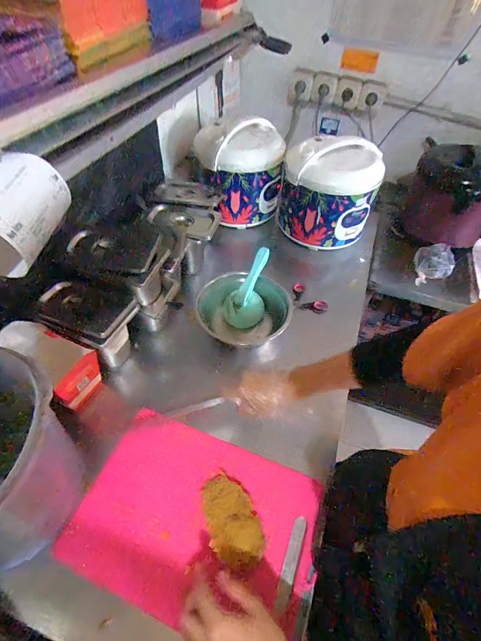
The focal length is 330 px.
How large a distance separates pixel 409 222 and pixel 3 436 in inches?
45.89

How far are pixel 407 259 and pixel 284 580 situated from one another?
953mm

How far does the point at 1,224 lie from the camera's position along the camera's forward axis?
230 millimetres

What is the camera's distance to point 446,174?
101.7 centimetres

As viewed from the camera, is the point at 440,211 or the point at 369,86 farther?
the point at 369,86

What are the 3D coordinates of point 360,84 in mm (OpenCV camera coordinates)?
(467, -924, 1274)

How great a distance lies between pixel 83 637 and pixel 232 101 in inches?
55.65

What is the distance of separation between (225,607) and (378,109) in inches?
63.14

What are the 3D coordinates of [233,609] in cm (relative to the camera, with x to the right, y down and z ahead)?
(-0.8, 31.2, 35.1)

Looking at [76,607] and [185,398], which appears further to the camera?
[185,398]

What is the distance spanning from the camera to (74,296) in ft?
2.027

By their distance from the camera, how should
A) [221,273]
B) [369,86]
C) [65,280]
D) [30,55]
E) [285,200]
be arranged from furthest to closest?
1. [369,86]
2. [221,273]
3. [285,200]
4. [65,280]
5. [30,55]

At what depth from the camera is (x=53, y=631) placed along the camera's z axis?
42.9 centimetres

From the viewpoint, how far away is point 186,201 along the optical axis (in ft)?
2.709

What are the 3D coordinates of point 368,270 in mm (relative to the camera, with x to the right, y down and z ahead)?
(400, -156, 1022)

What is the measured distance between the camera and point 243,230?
1000 millimetres

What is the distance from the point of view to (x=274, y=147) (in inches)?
35.45

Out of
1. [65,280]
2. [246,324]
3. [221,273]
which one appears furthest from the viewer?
[221,273]

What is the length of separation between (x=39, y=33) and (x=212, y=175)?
59.0 cm

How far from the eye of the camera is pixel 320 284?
3.363ft

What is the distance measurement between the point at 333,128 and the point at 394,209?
0.601 metres

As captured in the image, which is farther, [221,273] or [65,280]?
[221,273]

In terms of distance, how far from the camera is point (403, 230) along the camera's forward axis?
3.471 ft
